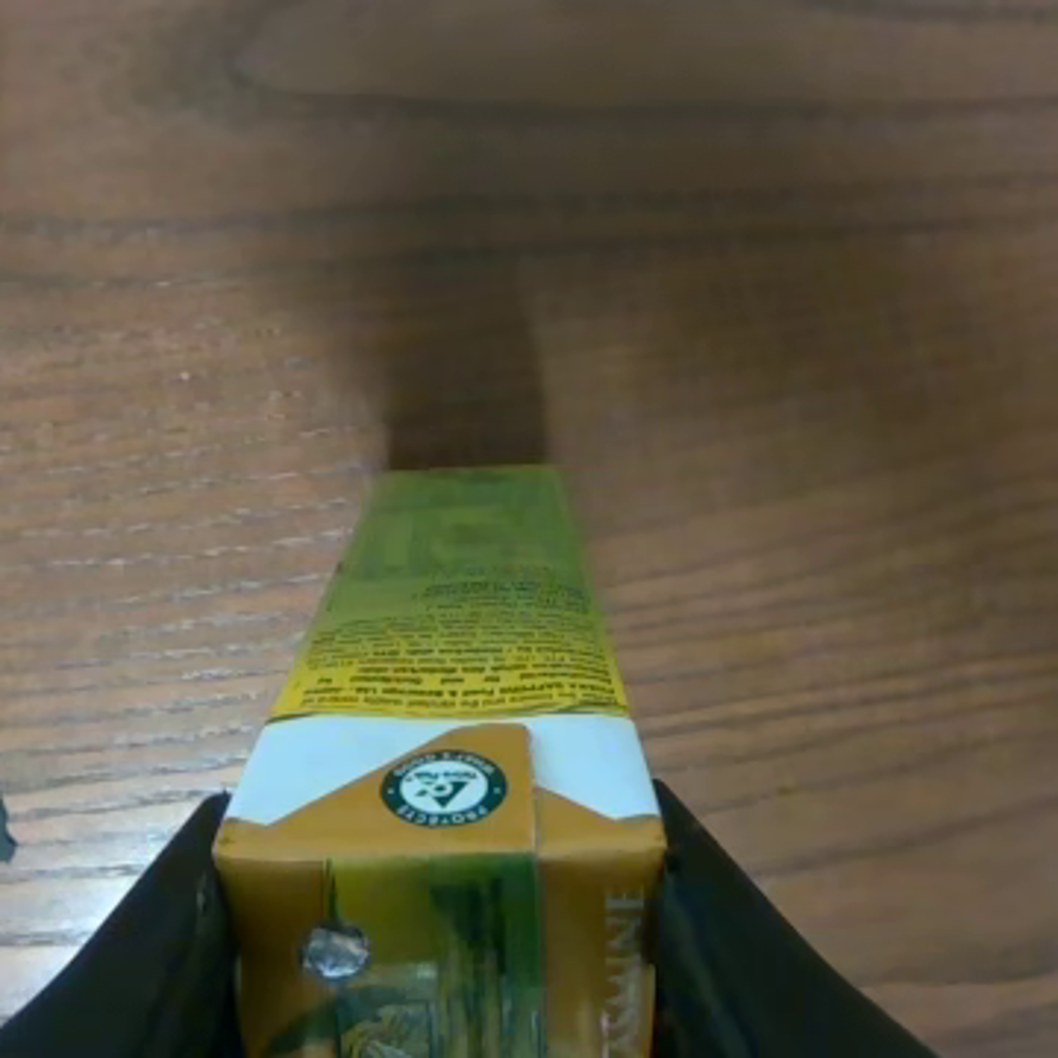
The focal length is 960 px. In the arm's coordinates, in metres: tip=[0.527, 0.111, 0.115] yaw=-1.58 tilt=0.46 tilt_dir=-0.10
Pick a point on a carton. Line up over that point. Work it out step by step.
Carton: pixel (439, 850)
Where the gripper would land: (417, 874)
Error right in the picture ≈ 0.000 m
Error up in the picture ≈ 0.011 m
Picture right, in the arm's axes = (cos(yaw), sin(yaw)) = (cos(-1.58), sin(-1.58)) = (-0.009, -1.000)
Picture up, in the arm's axes = (-sin(yaw), cos(yaw)) = (1.000, -0.009)
Move = error right × picture right + error up × picture up = 0.000 × (-0.009, -1.000) + 0.011 × (1.000, -0.009) = (0.011, 0.000) m
Target = tip + move = (0.527, 0.111) + (0.011, 0.000) = (0.538, 0.111) m
Length of the move = √(0.011² + 0.000²) = 0.011 m
Lined up before the move (within 0.02 m)? 0.011 < 0.02, so yes
